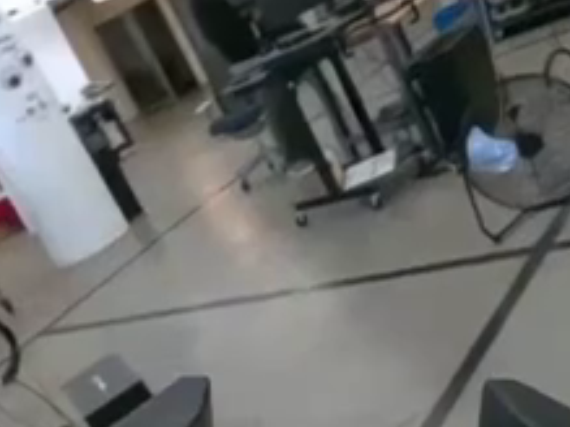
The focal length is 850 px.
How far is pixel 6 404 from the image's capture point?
3.852 meters

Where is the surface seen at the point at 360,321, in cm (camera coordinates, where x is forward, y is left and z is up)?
(338.2, -30.2, -43.8)

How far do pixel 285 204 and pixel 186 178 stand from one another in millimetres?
1428

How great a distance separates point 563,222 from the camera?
3318mm

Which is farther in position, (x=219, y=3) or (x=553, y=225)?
(x=219, y=3)

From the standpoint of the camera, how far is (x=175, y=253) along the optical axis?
17.647ft

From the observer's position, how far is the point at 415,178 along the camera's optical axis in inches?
182.13

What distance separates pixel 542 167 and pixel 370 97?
71.82 inches

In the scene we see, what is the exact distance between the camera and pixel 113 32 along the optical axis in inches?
243.99

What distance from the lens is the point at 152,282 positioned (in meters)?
5.104

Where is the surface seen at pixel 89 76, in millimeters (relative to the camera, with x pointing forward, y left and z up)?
(6068, 1398, 969)

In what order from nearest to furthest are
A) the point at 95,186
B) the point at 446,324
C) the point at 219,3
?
the point at 446,324 → the point at 219,3 → the point at 95,186

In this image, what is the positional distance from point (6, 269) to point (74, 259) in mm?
677

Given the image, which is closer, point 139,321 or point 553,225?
point 553,225

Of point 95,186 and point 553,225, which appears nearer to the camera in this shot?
point 553,225

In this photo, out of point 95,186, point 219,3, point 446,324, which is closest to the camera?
point 446,324

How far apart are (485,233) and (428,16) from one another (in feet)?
5.451

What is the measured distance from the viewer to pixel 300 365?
3.249 meters

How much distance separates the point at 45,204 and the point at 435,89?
117.37 inches

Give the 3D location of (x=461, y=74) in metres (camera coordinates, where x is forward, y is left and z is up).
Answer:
(4.177, -0.862, 0.675)

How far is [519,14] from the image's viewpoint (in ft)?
18.119

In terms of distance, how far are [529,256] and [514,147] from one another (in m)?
0.444

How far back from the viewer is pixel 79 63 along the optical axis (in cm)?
605.1
